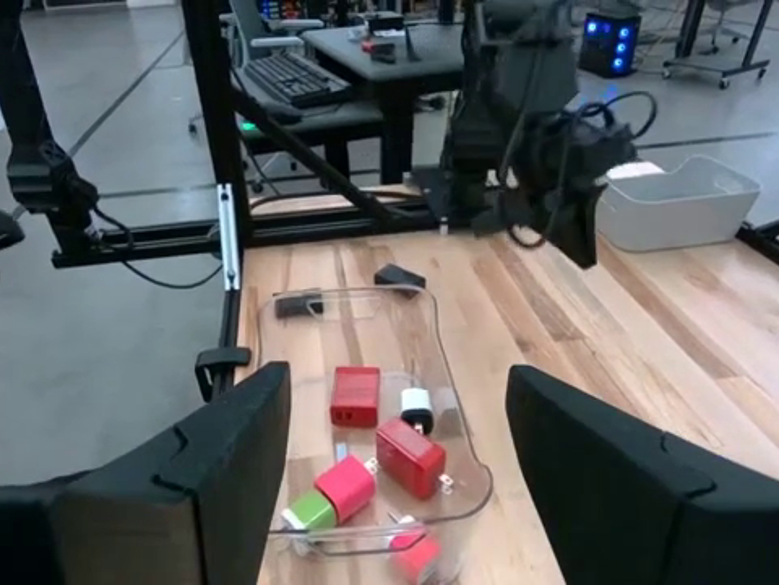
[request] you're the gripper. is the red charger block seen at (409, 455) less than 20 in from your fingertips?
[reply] Yes
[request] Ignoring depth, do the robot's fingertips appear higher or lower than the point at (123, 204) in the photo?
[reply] Lower
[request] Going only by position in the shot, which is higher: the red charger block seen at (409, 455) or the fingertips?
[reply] The fingertips
